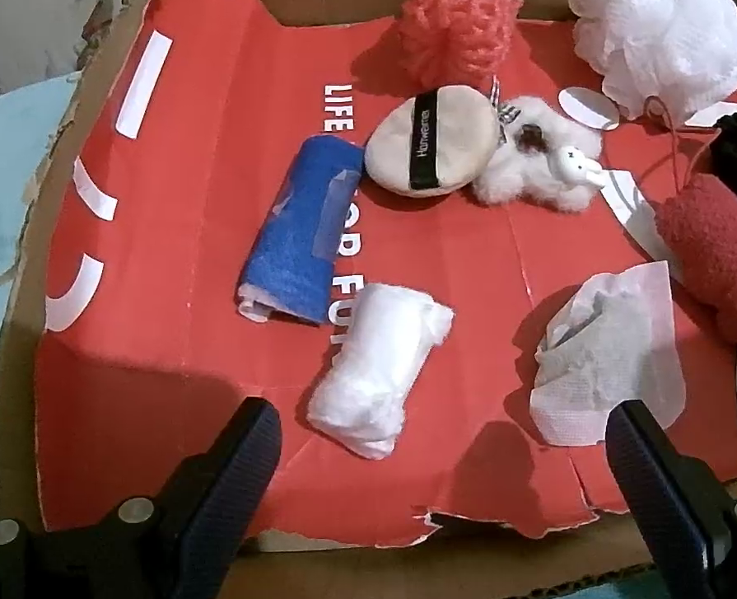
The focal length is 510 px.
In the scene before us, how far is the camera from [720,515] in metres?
0.06

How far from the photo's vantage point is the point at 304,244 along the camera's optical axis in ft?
0.54

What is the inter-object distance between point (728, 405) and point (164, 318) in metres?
0.19

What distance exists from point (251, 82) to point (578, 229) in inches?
6.06

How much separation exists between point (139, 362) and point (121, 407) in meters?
0.01

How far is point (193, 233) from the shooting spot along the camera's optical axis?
0.17 meters

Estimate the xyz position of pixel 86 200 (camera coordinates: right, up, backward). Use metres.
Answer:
(-0.092, 0.030, -0.143)

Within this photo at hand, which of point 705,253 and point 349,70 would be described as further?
point 349,70

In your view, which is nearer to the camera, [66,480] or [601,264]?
[66,480]

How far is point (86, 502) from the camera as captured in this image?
10.7 cm

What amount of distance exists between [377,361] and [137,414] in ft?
0.24

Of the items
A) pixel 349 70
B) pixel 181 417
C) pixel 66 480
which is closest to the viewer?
pixel 66 480

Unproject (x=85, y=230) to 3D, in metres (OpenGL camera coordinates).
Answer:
(-0.090, 0.020, -0.142)

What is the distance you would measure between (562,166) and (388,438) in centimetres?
11.3

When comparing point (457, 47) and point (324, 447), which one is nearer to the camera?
point (324, 447)

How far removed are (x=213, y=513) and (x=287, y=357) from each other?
8.4 cm

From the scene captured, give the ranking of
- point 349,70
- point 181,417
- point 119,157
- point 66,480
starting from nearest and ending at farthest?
point 66,480, point 181,417, point 119,157, point 349,70

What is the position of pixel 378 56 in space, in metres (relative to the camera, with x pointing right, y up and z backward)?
(0.002, 0.120, -0.232)

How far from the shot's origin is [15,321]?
4.09 inches

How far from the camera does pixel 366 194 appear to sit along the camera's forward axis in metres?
0.19

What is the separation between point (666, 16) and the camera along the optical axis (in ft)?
0.55

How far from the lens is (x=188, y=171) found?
0.17m

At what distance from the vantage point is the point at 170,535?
0.231 ft
